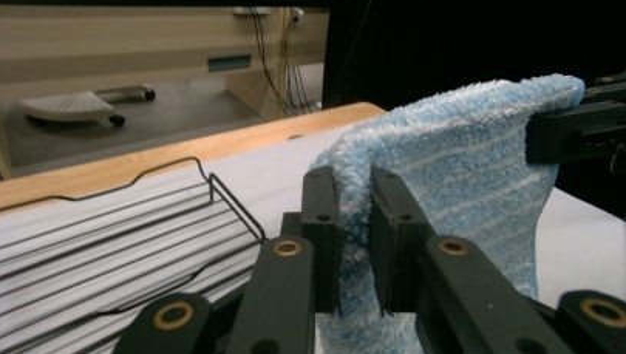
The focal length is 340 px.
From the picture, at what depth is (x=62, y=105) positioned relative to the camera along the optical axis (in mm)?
1551

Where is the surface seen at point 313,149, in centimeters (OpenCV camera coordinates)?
(0.0, -4.3, 52.4)

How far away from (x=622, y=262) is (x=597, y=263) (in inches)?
1.35

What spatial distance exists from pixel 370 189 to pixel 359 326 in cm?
3.7

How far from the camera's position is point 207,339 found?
57mm

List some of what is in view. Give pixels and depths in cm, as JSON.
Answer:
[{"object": "towel", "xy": [456, 169], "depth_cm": 13.0}]

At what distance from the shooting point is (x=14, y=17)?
1033mm

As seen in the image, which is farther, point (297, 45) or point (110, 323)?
point (297, 45)

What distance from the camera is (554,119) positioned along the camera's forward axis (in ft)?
0.467

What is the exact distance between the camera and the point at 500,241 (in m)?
0.151

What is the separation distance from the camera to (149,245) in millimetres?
331

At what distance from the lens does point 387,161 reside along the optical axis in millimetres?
113

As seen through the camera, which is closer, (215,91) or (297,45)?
(297,45)

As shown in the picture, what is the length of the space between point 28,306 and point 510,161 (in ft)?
1.158

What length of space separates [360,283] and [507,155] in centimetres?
9.4

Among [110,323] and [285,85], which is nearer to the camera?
[110,323]

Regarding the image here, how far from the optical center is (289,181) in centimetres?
44.7

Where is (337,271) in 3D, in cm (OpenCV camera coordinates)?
(0.6, 2.3, 8.0)
